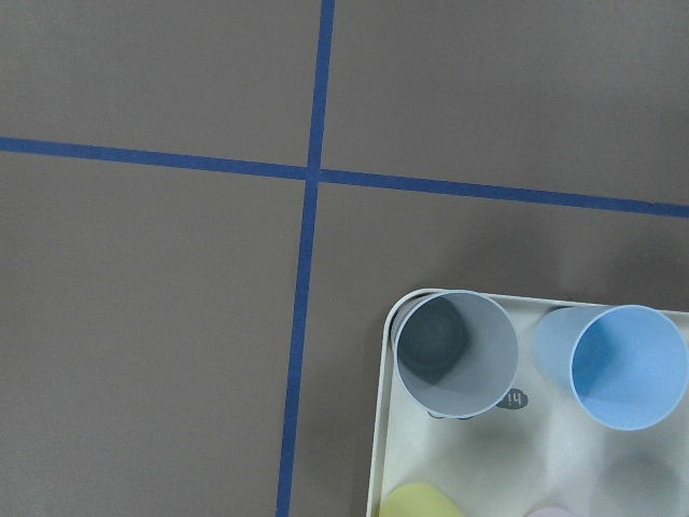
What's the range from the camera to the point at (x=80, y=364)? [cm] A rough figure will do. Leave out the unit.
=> 37
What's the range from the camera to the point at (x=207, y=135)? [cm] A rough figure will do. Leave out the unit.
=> 37
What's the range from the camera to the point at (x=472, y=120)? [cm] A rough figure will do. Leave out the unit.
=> 38
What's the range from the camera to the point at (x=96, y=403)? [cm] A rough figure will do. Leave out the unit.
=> 37
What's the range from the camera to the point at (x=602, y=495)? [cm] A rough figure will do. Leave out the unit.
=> 39
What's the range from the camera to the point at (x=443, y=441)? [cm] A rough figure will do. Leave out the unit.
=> 38
